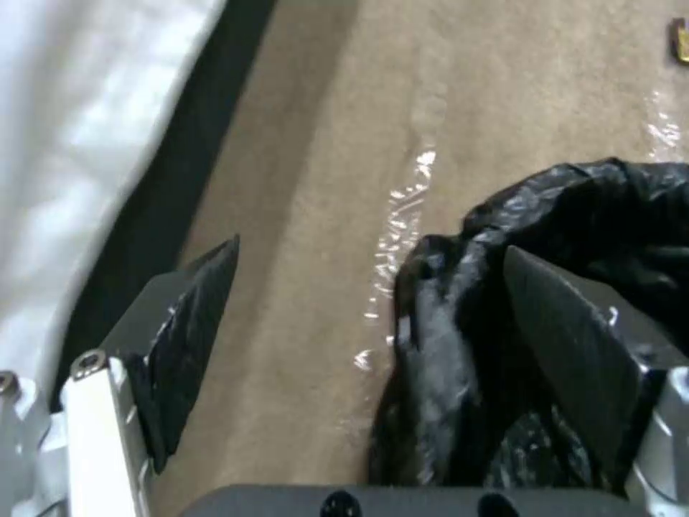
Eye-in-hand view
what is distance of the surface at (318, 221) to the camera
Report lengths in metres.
0.517 meters
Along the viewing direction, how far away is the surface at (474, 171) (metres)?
0.532 meters
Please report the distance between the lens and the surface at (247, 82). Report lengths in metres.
0.599 meters
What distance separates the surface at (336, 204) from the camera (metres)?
0.525 meters
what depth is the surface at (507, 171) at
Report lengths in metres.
0.532 meters
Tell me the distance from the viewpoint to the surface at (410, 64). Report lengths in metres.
0.595 meters
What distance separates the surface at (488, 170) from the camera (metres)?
0.532 meters
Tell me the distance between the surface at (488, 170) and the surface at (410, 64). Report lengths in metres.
0.191 meters
